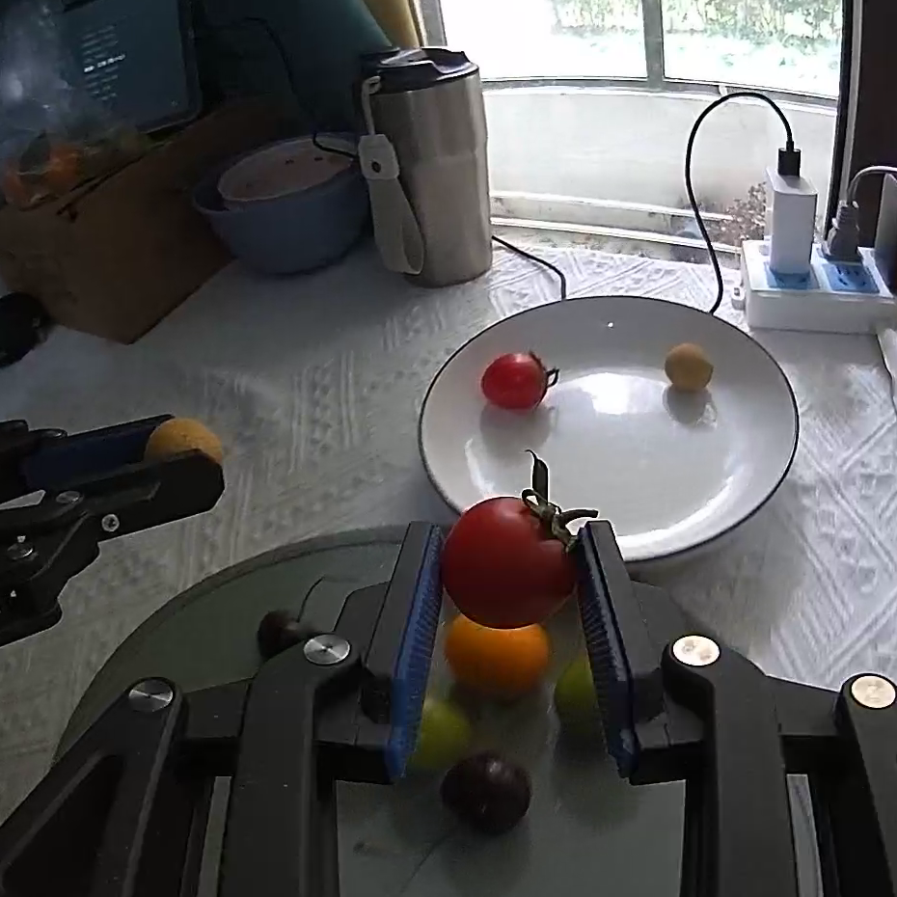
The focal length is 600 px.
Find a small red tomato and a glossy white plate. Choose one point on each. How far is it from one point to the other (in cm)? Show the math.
Small red tomato: pixel (516, 381), depth ≈ 29.7 cm
Glossy white plate: pixel (709, 485), depth ≈ 25.6 cm
Gap in the image plane ≈ 9.9 cm
Depth gap = 29.7 - 25.6 = 4.1 cm
Straight-line distance = sqrt(gap in the image plane^2 + depth gap^2) = sqrt(9.9^2 + 4.1^2) = 10.7 cm
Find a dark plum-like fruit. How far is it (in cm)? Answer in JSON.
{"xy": [487, 791], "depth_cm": 15.3}
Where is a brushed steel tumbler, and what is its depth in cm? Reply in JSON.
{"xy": [429, 167], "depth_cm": 36.4}
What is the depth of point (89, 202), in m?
0.348
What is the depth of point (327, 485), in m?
0.294
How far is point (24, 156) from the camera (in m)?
0.346
